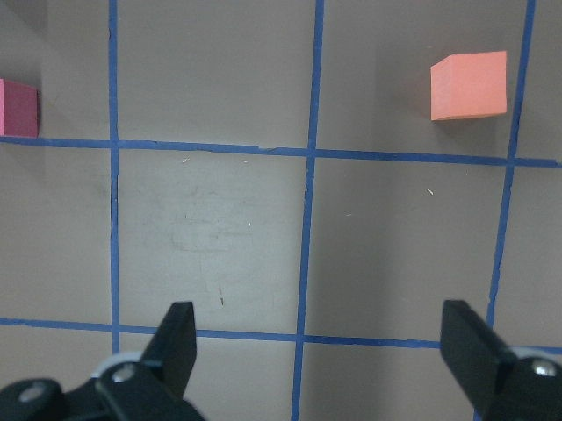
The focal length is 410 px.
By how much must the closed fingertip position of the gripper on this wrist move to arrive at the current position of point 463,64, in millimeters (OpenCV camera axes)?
(168, -188, 262)

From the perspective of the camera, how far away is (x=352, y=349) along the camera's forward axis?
533mm

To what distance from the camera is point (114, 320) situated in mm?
533

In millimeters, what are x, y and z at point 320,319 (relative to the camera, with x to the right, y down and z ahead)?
(41, 142, 528)

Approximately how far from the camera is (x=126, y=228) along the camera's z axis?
0.515 metres

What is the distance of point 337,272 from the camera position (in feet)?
1.701

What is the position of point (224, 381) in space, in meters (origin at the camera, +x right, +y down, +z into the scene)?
(-0.084, 0.227, 0.542)

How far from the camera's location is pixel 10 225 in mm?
516

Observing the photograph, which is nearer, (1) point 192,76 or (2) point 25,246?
(1) point 192,76

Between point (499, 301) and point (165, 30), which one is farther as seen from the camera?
point (499, 301)

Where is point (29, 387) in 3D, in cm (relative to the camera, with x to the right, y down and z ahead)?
(-5.9, 4.1, 9.3)

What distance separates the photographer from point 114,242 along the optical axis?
51.8cm

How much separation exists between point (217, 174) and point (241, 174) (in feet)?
0.099

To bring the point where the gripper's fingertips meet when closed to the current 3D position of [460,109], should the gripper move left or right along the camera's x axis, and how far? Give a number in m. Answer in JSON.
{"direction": "right", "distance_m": 0.168}

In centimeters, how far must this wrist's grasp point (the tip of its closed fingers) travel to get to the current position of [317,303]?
37.5

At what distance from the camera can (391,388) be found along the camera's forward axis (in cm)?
54.0

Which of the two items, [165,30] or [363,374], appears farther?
[363,374]

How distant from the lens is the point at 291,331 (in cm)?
53.1

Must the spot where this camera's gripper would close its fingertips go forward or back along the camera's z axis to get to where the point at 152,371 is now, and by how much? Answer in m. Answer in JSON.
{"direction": "back", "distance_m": 0.051}

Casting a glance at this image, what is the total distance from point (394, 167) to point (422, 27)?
165mm

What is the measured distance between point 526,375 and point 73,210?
529 mm

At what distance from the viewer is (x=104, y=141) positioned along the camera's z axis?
500mm

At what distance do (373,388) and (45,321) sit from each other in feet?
1.440

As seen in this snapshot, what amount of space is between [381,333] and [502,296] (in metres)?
0.160

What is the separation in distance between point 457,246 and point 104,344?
47.2 centimetres
